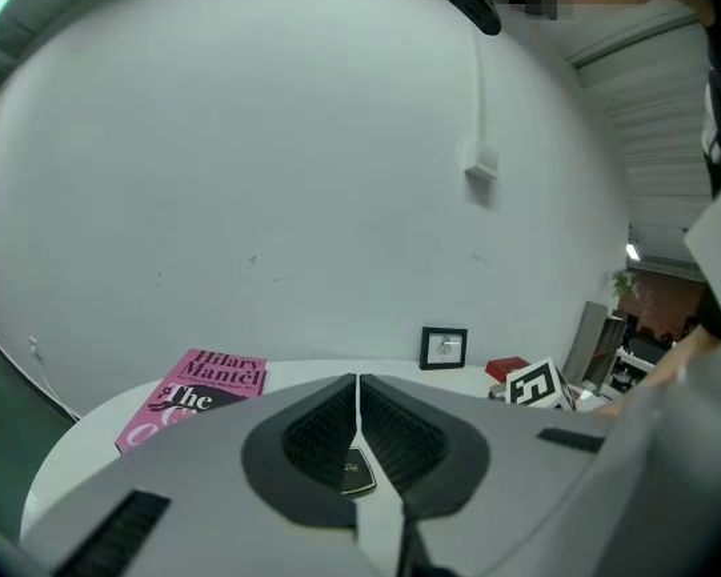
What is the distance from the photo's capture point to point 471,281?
540 mm

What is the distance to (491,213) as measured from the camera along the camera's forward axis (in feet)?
1.673

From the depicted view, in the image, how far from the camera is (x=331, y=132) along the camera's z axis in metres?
0.379

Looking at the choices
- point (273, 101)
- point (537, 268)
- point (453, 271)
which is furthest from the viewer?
point (537, 268)

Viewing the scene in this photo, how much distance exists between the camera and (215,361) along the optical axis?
0.315 m

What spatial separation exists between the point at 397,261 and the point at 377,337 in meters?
0.199

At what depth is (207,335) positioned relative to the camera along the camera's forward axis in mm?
414

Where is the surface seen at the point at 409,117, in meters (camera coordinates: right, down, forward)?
(0.129, -0.425, 0.404)

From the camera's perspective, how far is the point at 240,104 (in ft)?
1.031

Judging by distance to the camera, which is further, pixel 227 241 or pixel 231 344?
pixel 231 344

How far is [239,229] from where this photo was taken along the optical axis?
38.5 cm

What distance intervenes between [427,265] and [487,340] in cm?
35.8

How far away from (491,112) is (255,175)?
28.05 inches

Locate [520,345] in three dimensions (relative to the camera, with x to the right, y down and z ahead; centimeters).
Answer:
(62.4, 22.8, 66.5)

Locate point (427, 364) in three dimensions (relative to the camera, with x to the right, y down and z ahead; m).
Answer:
(0.179, 0.204, 0.513)

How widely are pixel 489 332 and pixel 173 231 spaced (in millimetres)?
933

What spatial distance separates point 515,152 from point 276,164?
2.360 ft

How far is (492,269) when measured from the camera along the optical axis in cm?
55.0

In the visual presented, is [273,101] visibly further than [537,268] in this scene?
No

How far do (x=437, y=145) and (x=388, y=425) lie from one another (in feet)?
1.921

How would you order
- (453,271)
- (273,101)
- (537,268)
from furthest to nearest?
(537,268) > (453,271) > (273,101)

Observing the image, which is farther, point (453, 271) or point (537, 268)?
point (537, 268)

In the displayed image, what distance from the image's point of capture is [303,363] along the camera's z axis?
442mm
